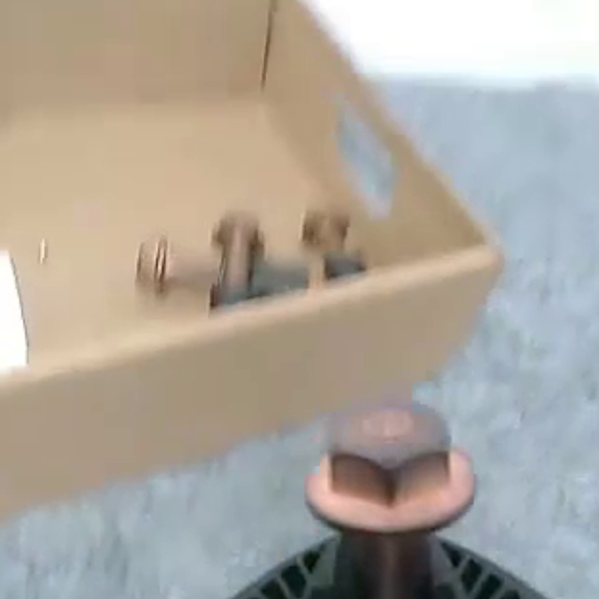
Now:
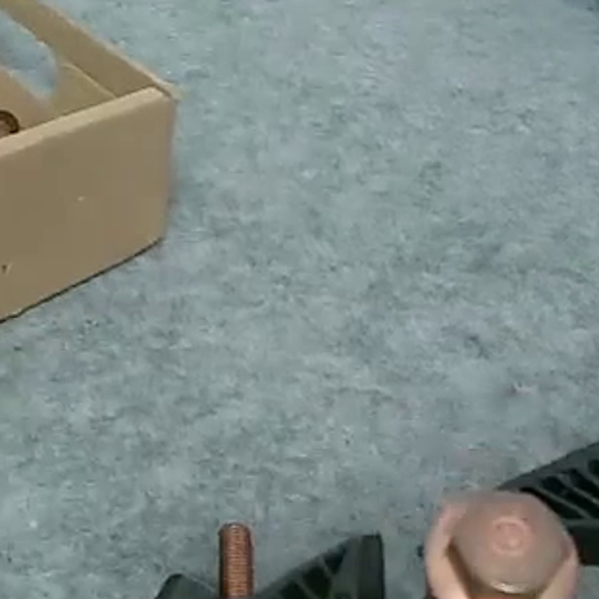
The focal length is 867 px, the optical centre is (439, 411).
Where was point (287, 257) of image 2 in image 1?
[556, 417]
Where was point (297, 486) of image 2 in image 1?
out of view
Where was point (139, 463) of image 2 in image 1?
out of view
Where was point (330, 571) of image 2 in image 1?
on the gripper
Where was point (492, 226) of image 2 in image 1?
out of view
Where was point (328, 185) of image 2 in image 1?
out of view
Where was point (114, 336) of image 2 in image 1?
hidden
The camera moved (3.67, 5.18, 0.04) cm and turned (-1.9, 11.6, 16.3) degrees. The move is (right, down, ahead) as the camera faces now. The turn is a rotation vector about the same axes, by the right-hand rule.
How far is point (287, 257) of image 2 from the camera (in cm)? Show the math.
Same point in image 1: (556, 417)
Lens distortion: small
Corrected for the turn = (556, 417) rotated by (1.9, -11.6, -16.3) degrees = (375, 380)
Shift in y = 380 - 257 = 123 px
Pixels from centre = 380 - 411 = -31 px
Depth = (focal length * move down - pixels from centre * move ahead) / shift = (867 * 5.18 - (-31) * 0.04) / 123 = (4491.06 - (-1.24)) / 123 = 4492.3 / 123 = 36.5 cm
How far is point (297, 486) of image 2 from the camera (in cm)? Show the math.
Same point in image 1: out of view, so can't triangulate
Depth ~ 29.5 cm
